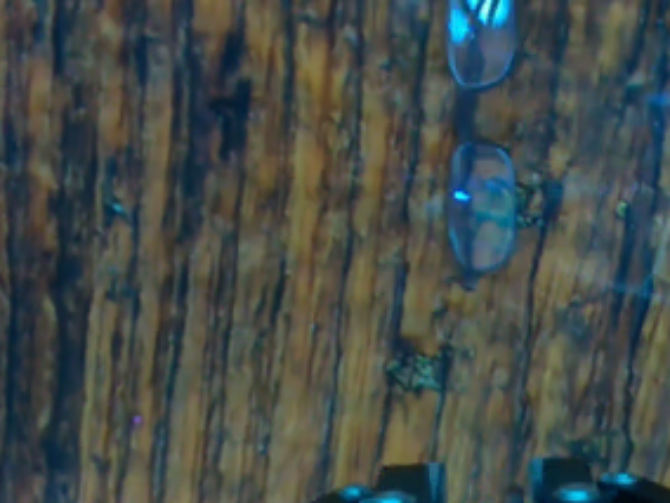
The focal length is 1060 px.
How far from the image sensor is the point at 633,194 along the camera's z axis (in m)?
0.400

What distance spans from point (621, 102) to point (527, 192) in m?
0.050

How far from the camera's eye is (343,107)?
0.402m

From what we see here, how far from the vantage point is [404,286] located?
41.9 centimetres

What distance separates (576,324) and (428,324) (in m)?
0.059

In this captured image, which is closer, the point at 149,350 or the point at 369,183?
the point at 369,183

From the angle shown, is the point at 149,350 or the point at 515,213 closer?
the point at 515,213

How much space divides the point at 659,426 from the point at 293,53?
0.208m

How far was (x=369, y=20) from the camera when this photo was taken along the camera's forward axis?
39.3 cm

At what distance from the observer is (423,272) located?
0.417m

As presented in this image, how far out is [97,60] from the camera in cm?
40.7

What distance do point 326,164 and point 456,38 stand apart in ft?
0.224

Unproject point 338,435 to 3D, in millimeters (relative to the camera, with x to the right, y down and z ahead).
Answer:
(2, 74, 438)

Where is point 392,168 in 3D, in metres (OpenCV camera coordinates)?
(0.022, -0.031, 0.407)

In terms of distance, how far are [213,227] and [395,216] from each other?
0.228 feet

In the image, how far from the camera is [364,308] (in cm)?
42.3

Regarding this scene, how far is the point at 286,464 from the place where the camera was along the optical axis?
44.4 centimetres

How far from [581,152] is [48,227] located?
20.5cm

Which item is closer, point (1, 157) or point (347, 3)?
point (347, 3)

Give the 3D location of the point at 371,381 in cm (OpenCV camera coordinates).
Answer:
(1.5, 5.2, 43.1)

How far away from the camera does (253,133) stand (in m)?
0.409
